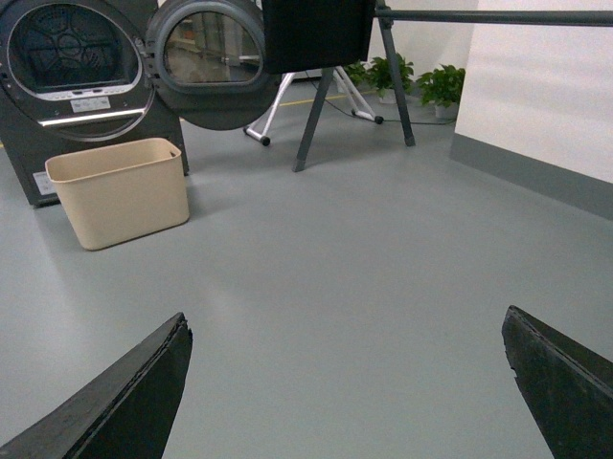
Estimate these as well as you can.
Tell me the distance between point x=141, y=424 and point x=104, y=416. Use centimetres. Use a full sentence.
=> The straight-line distance between point x=141, y=424 and point x=104, y=416 is 1.2 cm.
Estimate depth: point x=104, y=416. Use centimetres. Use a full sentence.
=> In camera coordinates, point x=104, y=416 has a depth of 6.6 cm.
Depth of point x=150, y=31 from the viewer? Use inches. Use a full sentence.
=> Point x=150, y=31 appears at a camera distance of 49.2 in.
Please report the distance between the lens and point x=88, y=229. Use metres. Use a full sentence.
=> Point x=88, y=229 appears at a camera distance of 1.097 m.
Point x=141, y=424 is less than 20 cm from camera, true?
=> yes
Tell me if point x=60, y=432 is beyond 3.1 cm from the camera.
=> yes
